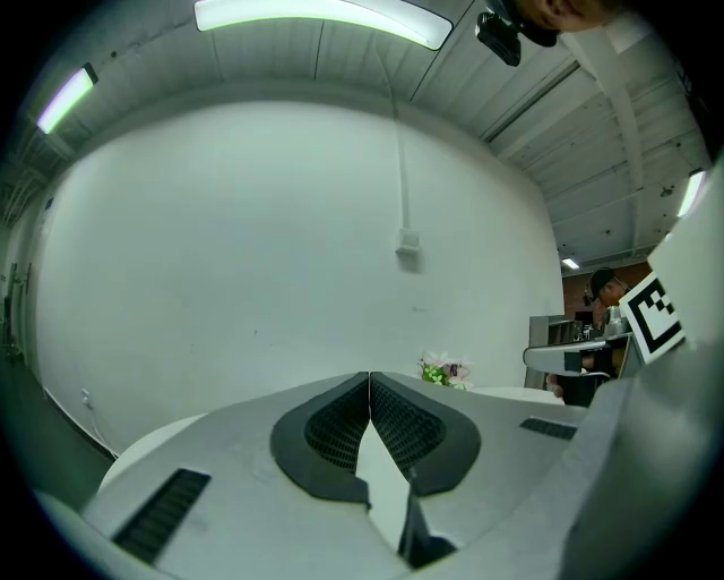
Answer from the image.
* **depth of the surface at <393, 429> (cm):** 8
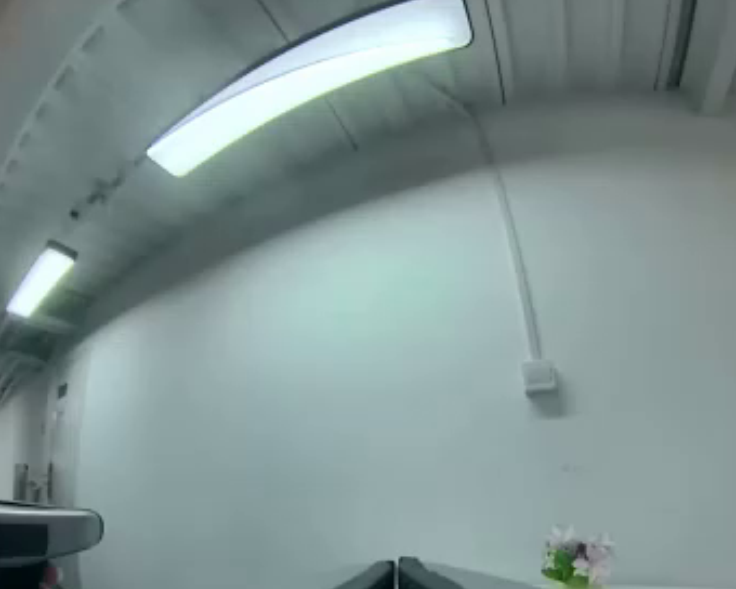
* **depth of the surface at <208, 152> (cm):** 123
